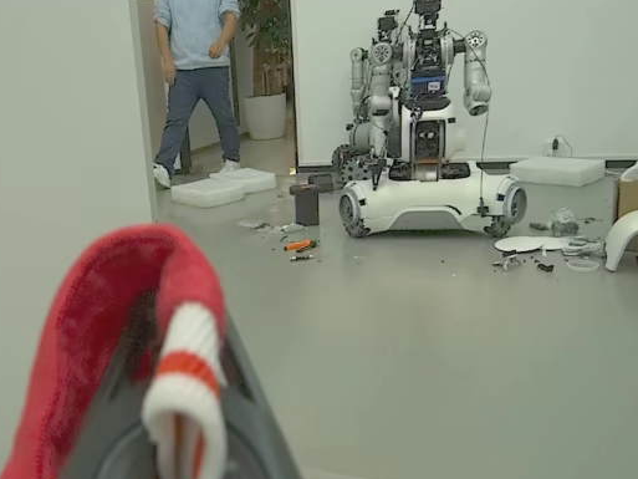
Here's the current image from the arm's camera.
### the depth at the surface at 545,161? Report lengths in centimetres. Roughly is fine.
348 cm

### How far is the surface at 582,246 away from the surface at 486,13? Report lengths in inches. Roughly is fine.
60 in

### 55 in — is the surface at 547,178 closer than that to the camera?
no

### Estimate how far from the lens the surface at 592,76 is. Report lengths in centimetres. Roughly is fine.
341 cm

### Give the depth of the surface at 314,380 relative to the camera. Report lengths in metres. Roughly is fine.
1.58 m

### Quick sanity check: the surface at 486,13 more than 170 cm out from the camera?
yes

